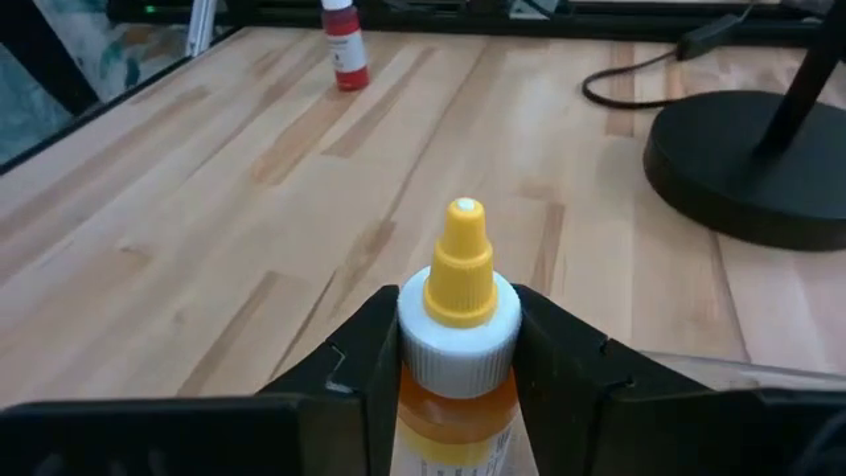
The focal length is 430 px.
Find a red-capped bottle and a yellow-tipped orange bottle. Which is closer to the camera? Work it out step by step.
Red-capped bottle: at (341, 27), depth ≈ 41.4 cm
Yellow-tipped orange bottle: at (459, 302), depth ≈ 8.4 cm
Depths: 8.4 < 41.4
Closer to the camera: yellow-tipped orange bottle
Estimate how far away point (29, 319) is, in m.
0.269
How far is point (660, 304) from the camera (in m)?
0.236
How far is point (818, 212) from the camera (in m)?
0.240
